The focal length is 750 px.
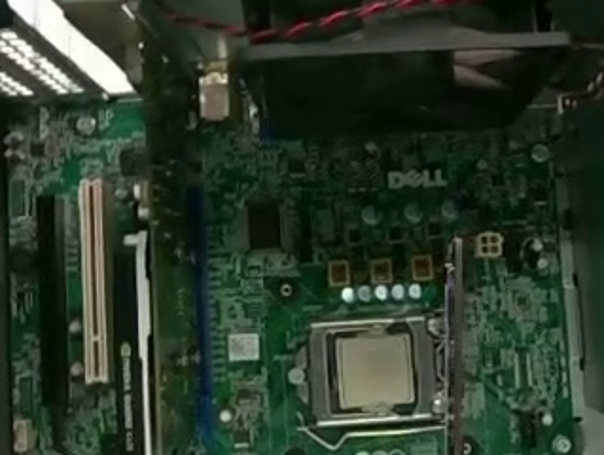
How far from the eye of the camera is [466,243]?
0.333 meters

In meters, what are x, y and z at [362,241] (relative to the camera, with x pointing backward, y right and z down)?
(-0.338, 0.028, 0.007)

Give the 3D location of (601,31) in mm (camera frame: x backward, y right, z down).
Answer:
(-251, 104, -68)

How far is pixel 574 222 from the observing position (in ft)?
1.095

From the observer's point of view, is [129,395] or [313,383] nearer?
[129,395]

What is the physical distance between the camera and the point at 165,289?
0.281 meters

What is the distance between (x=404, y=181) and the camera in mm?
339

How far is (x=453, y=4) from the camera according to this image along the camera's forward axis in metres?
0.198

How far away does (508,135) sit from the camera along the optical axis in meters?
0.338

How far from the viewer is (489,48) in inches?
7.79

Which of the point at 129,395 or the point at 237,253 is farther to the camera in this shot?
the point at 237,253

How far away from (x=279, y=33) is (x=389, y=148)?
0.483 feet

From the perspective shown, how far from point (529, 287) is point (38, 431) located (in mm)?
224

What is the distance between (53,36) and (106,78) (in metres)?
0.051

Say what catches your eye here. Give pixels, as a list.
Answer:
- ram (455, 359)

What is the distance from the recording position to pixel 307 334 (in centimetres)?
33.3

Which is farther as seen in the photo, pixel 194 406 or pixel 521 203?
pixel 521 203

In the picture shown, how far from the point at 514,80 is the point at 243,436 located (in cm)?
19.1
